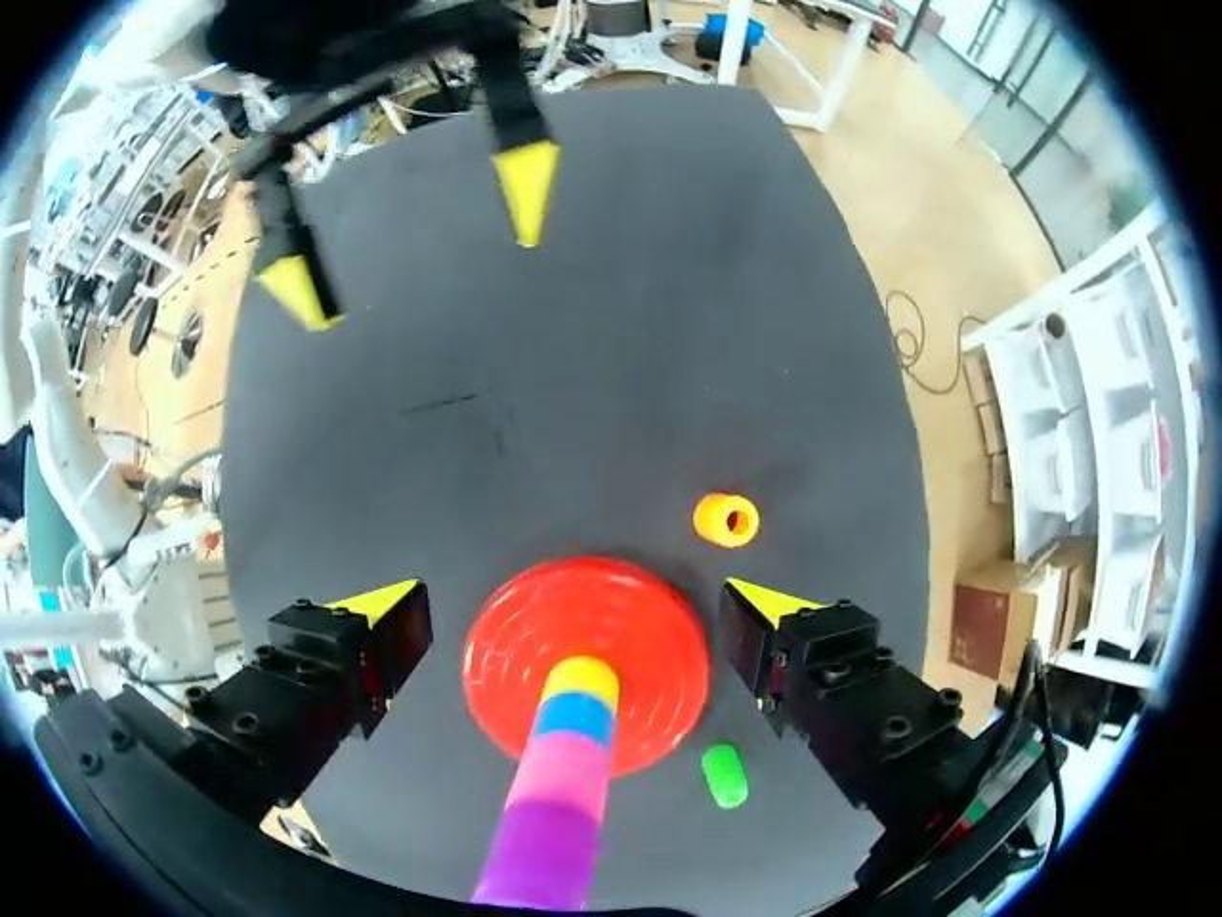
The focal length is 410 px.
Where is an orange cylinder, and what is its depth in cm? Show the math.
Position in the image: (728, 516)
Endpoints: (726, 493), (726, 547)
Apparent size = 547 − 493 = 54 px
Real size ≈ 3.0 cm
Distance from the camera = focal length × real size ÷ apparent size = 410 × 3.0 ÷ 54 = 22.8 cm
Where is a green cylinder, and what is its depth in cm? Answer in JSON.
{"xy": [722, 774], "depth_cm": 20.4}
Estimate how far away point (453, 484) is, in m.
0.279
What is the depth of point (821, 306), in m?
0.267
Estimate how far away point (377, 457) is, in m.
0.288
